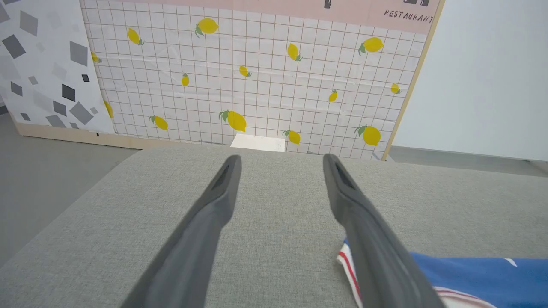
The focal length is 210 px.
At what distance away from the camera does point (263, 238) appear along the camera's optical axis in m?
0.226

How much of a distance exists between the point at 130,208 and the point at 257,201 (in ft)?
0.503

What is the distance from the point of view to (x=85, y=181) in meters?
0.768

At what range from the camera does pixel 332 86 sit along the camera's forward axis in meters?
0.761

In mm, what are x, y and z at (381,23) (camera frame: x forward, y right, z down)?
(658, 346, -392)

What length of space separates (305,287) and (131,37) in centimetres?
90.5

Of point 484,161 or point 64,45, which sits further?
point 484,161

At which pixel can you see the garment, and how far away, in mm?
(470, 273), 195 mm

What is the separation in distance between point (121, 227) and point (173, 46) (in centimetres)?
69.1

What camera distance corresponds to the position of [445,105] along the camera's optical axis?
0.934 meters

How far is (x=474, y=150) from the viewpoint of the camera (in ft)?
3.389

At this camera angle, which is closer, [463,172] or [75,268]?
[75,268]

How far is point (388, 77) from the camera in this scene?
2.406ft

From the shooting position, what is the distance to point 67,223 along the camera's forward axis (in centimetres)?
22.6

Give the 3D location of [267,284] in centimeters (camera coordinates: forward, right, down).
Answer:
(18.5, -0.4, 12.3)

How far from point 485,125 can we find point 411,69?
2.033ft

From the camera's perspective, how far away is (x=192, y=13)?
0.676 meters

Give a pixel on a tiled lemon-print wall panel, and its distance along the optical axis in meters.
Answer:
(256, 77), 0.763 meters

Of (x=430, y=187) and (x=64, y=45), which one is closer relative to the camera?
(x=430, y=187)
